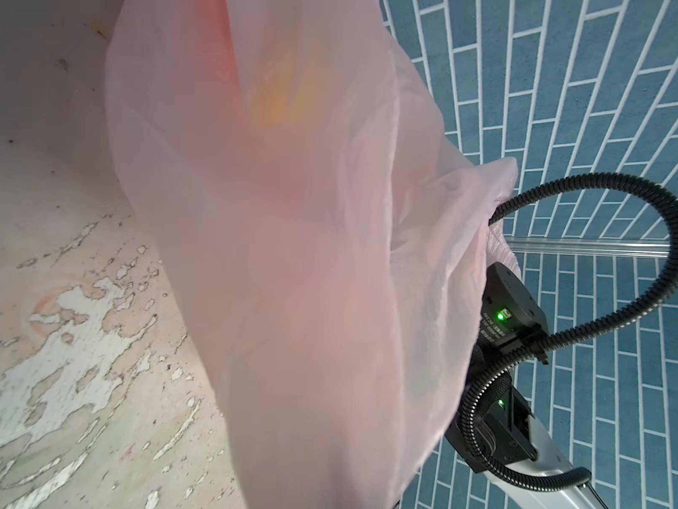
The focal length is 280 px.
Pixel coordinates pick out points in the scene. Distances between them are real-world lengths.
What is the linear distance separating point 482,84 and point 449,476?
33.90 inches

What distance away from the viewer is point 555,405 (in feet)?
2.25

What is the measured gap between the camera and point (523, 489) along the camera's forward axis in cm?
20.6

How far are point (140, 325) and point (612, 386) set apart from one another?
959 mm

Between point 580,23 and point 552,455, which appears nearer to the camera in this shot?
point 552,455

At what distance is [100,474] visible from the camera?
6.27 inches

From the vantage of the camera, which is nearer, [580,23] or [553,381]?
[580,23]

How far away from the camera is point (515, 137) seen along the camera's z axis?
0.57 metres

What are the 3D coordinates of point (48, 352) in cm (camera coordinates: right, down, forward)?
(-14.4, 4.5, 14.2)

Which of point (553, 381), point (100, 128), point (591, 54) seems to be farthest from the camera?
point (553, 381)

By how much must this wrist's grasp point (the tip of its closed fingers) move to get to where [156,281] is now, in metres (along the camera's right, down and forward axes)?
(-0.118, -0.042, 0.096)

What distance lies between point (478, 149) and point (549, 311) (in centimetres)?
49.1

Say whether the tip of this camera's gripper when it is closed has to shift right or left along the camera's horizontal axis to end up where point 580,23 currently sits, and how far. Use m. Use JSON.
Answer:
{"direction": "right", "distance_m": 0.322}

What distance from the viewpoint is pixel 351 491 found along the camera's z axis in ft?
0.25

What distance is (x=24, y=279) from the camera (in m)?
0.14

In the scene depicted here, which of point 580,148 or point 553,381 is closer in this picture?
point 580,148

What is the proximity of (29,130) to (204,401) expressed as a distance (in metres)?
0.18

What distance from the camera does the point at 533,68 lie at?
46.0 cm

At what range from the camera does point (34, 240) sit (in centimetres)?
13.9

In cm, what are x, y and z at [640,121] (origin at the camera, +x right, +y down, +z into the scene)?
(50.5, -20.5, 48.1)

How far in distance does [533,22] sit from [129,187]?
52.8 cm

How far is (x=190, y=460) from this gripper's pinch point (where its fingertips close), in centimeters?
18.5

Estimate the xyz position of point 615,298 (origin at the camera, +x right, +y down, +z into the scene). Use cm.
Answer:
(73.3, 11.1, 72.3)

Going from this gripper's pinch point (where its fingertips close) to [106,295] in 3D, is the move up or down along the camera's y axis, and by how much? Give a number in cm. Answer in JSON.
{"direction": "up", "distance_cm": 3.7}

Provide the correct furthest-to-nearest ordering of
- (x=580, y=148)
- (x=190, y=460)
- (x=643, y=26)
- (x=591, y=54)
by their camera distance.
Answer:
1. (x=580, y=148)
2. (x=591, y=54)
3. (x=643, y=26)
4. (x=190, y=460)

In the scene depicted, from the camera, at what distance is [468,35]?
45.0cm

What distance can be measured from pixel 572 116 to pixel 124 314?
684mm
